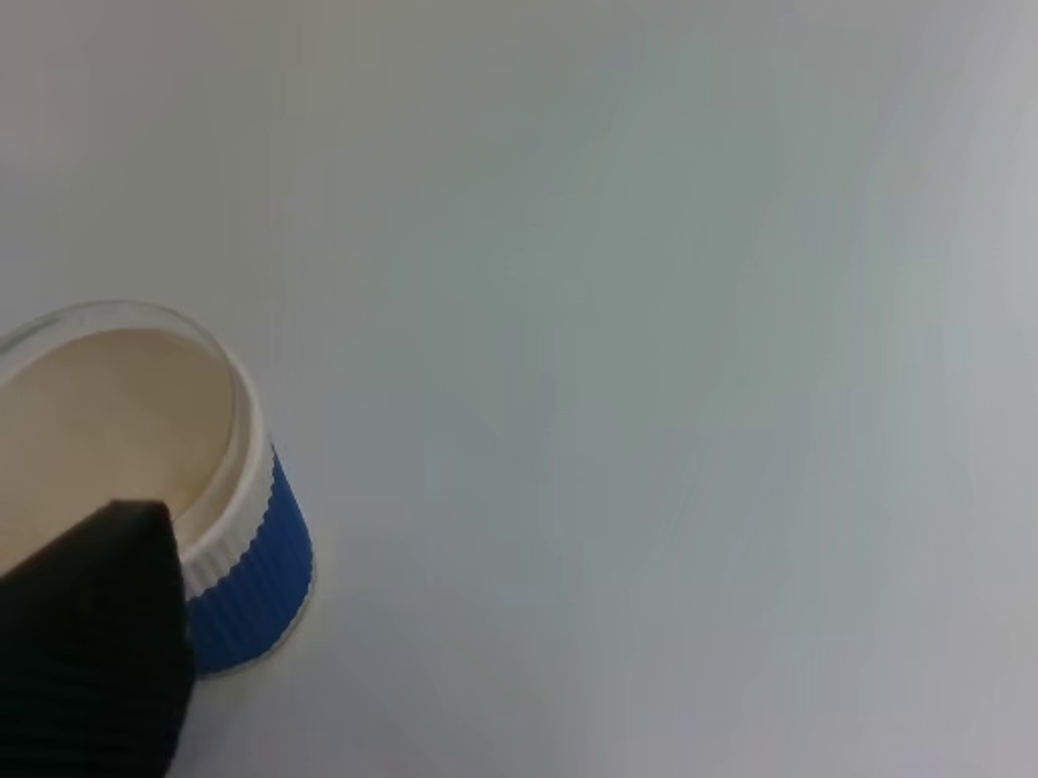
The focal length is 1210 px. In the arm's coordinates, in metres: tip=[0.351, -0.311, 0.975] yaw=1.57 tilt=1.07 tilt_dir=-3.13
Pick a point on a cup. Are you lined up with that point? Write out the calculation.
Cup: pixel (127, 404)
Going straight down, the gripper lands: below the picture
Error right in the picture ≈ -0.133 m
Error up in the picture ≈ 0.117 m
Picture right, in the arm's axes = (cos(yaw), sin(yaw)) = (cos(1.57), sin(1.57)) = (0.001, 1.000)
Picture up, in the arm's axes = (-sin(yaw), cos(yaw)) = (-1.000, 0.001)
Move = error right × picture right + error up × picture up = -0.133 × (0.001, 1.000) + 0.117 × (-1.000, 0.001) = (-0.117, -0.133) m
Target = tip + move = (0.351, -0.311) + (-0.117, -0.133) = (0.234, -0.444) m
Length of the move = √((-0.117)² + (-0.133)²) = 0.177 m
Lined up (within 0.02 m)? 0.177 ≥ 0.02, so no
